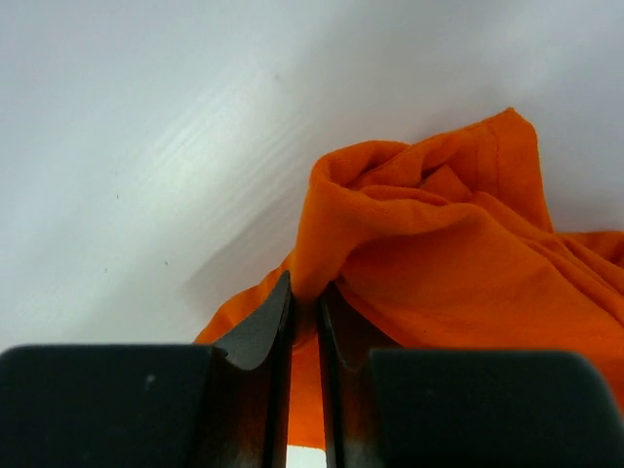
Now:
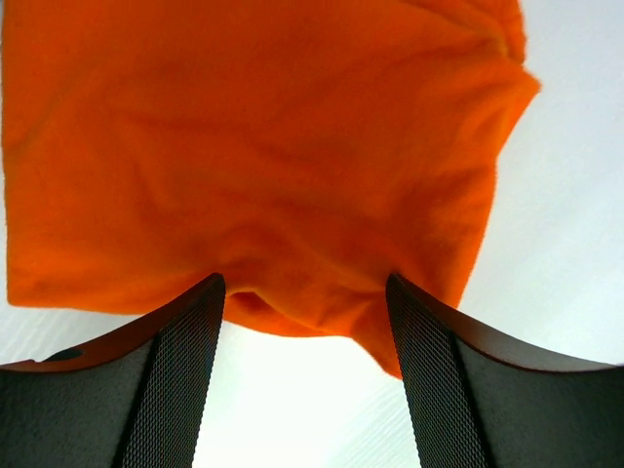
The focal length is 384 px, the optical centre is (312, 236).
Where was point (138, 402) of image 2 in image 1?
on the gripper
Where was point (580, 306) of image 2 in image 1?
out of view
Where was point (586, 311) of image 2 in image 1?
out of view
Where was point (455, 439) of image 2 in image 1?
on the gripper
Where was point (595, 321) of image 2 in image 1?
out of view
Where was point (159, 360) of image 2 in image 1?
on the gripper
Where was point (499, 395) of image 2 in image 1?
on the gripper
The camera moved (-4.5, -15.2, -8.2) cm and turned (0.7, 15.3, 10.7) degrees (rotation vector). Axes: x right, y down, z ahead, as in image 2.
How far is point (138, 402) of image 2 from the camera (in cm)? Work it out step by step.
In image 1: it moves with the camera, so can't triangulate
Depth by eye ≈ 7.5 cm
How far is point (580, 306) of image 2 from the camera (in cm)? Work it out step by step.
In image 1: out of view, so can't triangulate
Depth by eye ≈ 24.0 cm
